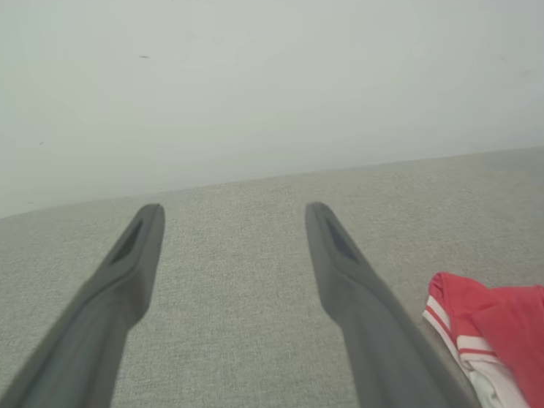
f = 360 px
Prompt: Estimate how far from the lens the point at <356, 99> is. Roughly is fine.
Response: 61 cm

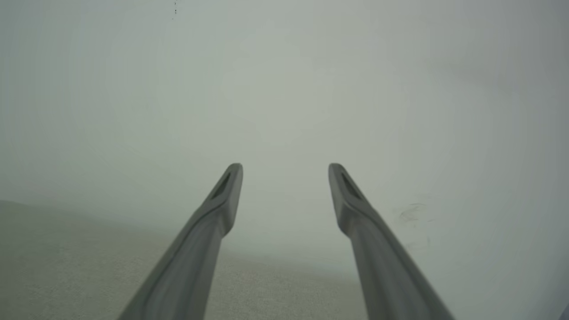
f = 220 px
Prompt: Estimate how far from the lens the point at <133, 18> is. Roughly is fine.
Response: 52 cm

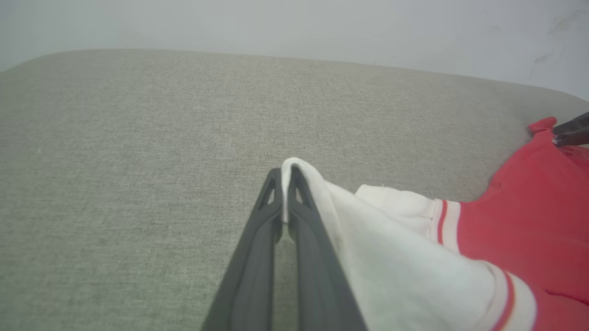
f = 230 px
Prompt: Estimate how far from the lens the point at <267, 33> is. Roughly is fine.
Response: 50 cm

